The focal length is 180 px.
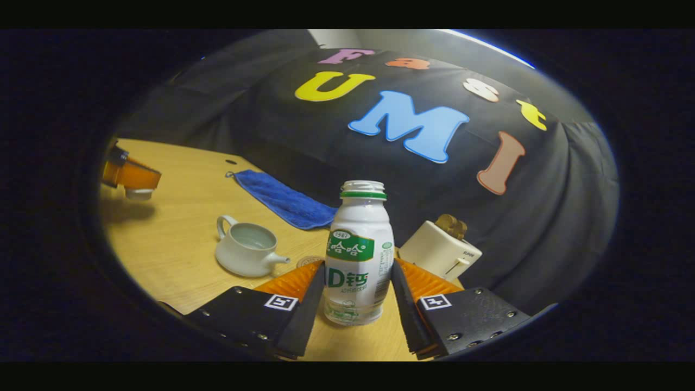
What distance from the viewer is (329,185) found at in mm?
647

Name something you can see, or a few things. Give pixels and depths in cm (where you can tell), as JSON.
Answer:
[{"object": "coaster", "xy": [309, 260]}, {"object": "water bottle", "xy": [358, 256]}, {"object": "teapot", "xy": [247, 251], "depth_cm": 15.5}]

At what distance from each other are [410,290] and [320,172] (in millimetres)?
616

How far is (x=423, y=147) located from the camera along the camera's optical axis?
1.676ft

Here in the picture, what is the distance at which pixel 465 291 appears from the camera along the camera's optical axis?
0.238 feet

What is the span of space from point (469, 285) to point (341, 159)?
0.712 m

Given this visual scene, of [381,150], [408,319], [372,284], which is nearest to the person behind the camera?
[408,319]

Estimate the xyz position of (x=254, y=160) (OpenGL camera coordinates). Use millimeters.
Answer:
(-439, 295, -766)

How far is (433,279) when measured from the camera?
102 mm

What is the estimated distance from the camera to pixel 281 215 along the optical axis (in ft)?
1.228

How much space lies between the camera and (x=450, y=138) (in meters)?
0.473

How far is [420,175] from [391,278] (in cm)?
49.1

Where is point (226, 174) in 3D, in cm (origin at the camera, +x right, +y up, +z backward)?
(-35.2, 13.2, -43.5)

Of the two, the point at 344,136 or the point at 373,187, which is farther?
the point at 344,136

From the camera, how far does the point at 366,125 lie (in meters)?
0.564

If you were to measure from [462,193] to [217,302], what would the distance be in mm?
633

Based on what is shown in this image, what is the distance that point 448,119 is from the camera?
46.3 cm

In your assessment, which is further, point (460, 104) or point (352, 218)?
point (460, 104)
